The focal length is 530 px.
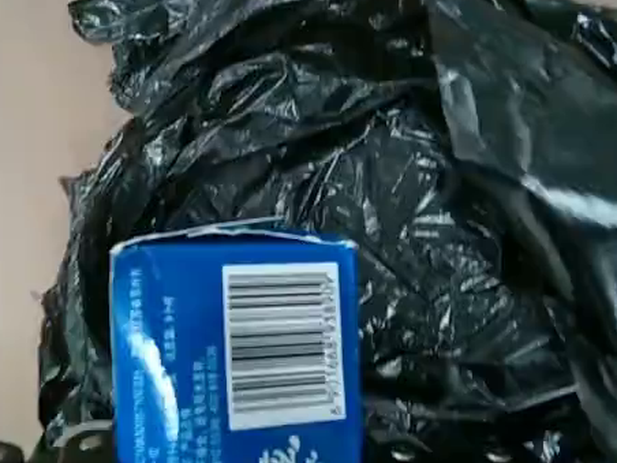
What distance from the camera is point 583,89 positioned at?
0.471 feet

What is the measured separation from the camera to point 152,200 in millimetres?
297

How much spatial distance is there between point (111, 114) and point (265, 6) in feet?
0.411

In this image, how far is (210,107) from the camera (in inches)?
10.58

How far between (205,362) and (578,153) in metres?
0.108

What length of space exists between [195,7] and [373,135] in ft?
0.359

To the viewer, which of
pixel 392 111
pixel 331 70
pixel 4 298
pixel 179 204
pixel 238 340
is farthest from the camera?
pixel 4 298

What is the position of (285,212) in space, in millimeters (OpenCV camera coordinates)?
(-13, -10, 290)

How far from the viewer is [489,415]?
0.287 m

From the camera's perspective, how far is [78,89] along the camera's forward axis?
1.006 ft

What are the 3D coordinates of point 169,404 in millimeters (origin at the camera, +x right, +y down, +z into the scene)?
(-24, 30, 91)

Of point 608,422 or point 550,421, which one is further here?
point 550,421

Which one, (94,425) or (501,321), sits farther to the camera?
(501,321)

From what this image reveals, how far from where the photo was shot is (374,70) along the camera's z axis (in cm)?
22.7

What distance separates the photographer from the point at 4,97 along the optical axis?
319 mm

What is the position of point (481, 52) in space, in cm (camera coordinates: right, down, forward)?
(4.9, -5.1, 15.3)

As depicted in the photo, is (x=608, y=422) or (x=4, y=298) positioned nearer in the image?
(x=608, y=422)

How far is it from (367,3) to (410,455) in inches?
6.93

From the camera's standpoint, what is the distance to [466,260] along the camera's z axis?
274 millimetres

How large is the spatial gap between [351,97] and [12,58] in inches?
8.65

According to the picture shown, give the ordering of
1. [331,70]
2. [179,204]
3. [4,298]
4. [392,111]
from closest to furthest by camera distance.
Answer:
[331,70] < [392,111] < [179,204] < [4,298]

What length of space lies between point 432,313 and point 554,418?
7.9 cm

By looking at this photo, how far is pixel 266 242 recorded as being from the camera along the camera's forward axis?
0.098m
